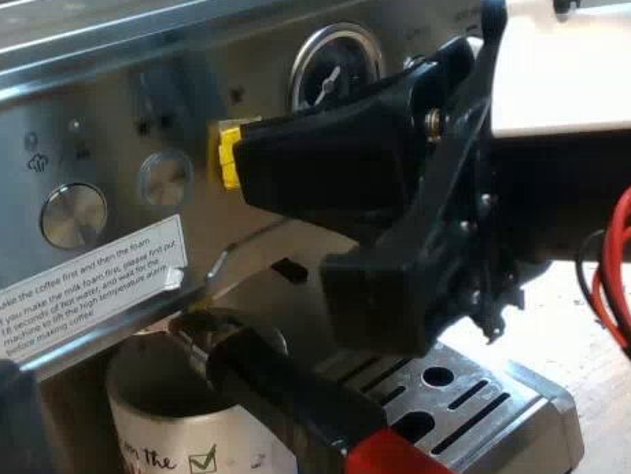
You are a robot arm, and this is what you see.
How far is the brushed-steel espresso machine at (82, 81) from where the picture was taken?
=> 0.223 m
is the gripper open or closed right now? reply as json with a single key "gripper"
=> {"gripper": "open"}
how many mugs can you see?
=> there's one mug.
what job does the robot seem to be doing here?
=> it looks like it's making coffee with an espresso machine.
Is it more than 0.36 m from the camera to the white instruction sticker at (76, 294)? (Y/N)
=> N
Does the pale wooden counter at (590, 342) sit beyond the 0.5 m mark from the camera? (Y/N)
=> Y
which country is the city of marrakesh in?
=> marrakesh is in morocco.
Pick the farther one: the surface at (91, 88) or the surface at (567, 463).
=> the surface at (567, 463)
